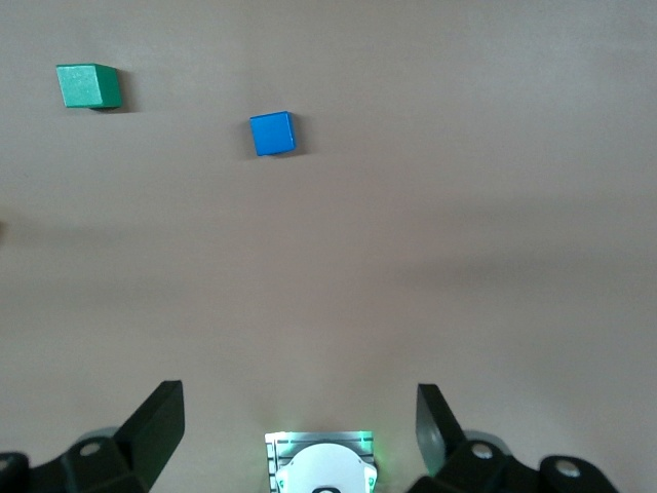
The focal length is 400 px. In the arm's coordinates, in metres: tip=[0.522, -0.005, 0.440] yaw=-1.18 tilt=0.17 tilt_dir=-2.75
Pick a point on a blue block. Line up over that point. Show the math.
Blue block: pixel (272, 128)
Where the gripper would land: (320, 202)
Offset right in the picture ≈ -0.060 m
Offset up in the picture ≈ 0.106 m
Picture right, in the arm's axes = (cos(yaw), sin(yaw)) = (cos(-1.18), sin(-1.18)) = (0.381, -0.925)
Picture up, in the arm's axes = (-sin(yaw), cos(yaw)) = (0.925, 0.381)
Move = offset right × picture right + offset up × picture up = -0.060 × (0.381, -0.925) + 0.106 × (0.925, 0.381) = (0.075, 0.096) m
Goal = tip + move = (0.522, -0.005) + (0.075, 0.096) = (0.597, 0.091) m
Length of the move = √(0.075² + 0.096²) = 0.122 m
Lined up already (within 0.02 m)? 0.122 ≥ 0.02, so no
